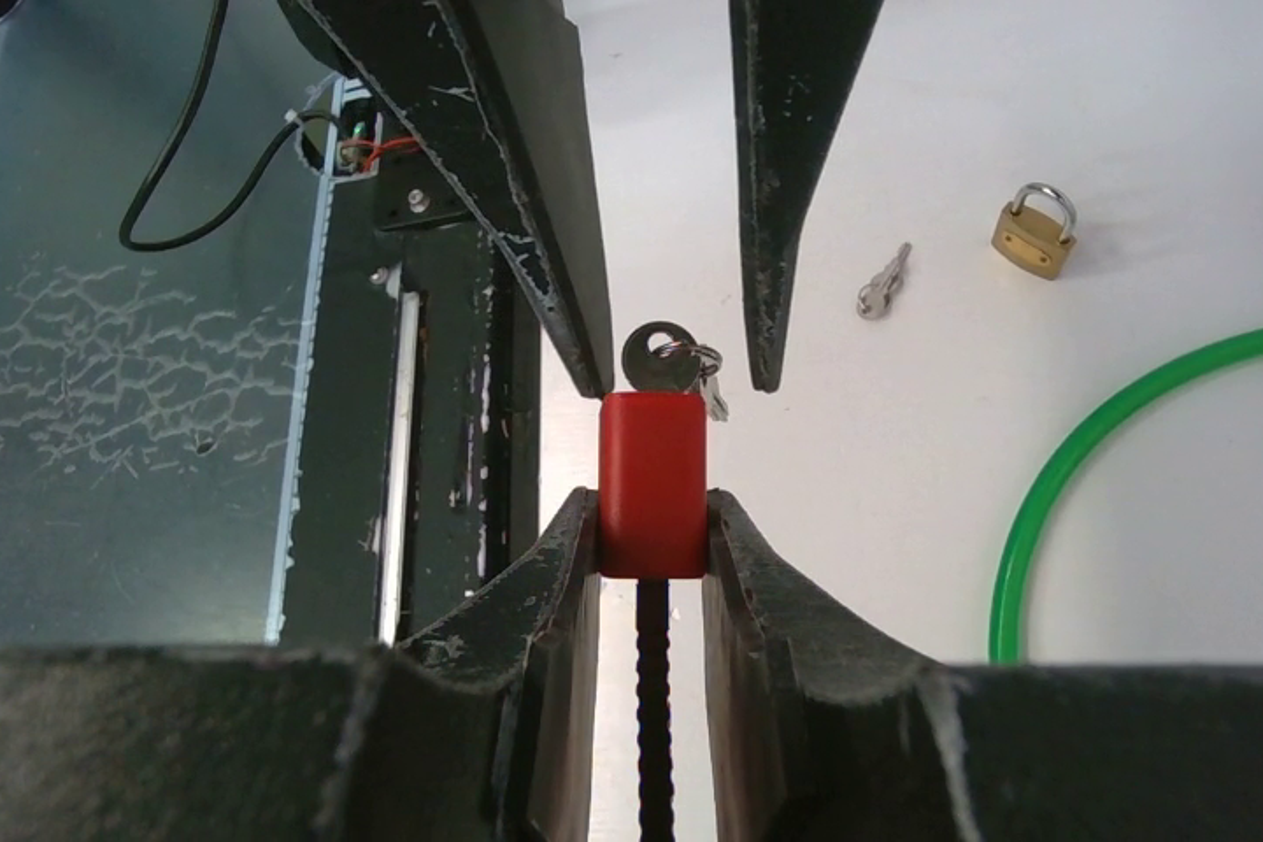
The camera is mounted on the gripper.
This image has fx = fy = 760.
The actual length of the red lock is close to 3 cm.
Between the brass padlock and the red lock, the one more in the foreground is the red lock.
The estimated depth of the small silver key @ (877, 293) from the camera is 39 cm.
Measured in 3D, the distance from the brass padlock @ (1032, 237) to the small silver key @ (877, 293) is 8 cm.
